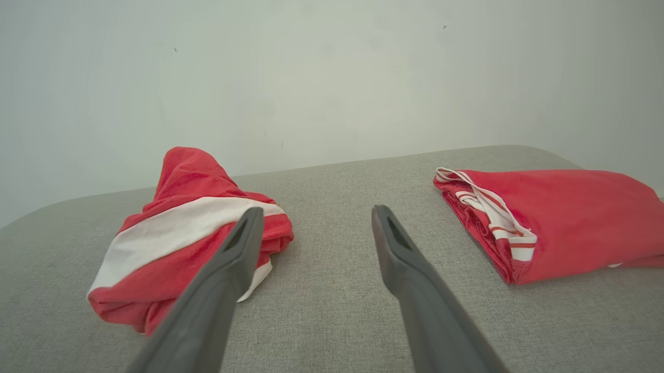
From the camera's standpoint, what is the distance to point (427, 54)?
585mm

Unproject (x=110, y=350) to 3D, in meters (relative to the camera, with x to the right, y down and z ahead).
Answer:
(-0.184, 0.136, 0.203)

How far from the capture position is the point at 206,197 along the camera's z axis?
0.735 feet

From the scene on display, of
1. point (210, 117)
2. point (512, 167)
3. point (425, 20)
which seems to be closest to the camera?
point (512, 167)

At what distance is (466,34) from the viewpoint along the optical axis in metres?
0.568

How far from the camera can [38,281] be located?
285 millimetres

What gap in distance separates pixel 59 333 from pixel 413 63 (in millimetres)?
688

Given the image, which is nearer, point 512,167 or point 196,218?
point 196,218

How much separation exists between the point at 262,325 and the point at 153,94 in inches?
25.49

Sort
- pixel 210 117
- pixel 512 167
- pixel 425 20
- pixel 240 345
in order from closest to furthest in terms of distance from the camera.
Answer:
pixel 240 345 → pixel 512 167 → pixel 425 20 → pixel 210 117

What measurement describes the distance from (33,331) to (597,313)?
1.589ft

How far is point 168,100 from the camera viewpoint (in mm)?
637

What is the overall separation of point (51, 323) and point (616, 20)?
1.017 metres

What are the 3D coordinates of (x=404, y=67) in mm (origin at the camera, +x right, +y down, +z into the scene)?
(154, -254, 597)

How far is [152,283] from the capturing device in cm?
18.7

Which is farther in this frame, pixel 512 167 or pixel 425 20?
pixel 425 20

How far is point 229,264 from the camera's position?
0.080 metres

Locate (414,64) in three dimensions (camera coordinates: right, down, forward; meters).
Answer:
(0.175, -0.260, 0.594)

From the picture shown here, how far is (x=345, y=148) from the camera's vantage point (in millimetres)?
673

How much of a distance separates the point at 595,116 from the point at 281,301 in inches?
31.73

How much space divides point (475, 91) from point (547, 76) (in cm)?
15.3

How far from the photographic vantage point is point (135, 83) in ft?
2.049

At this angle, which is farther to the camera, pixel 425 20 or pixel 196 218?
pixel 425 20
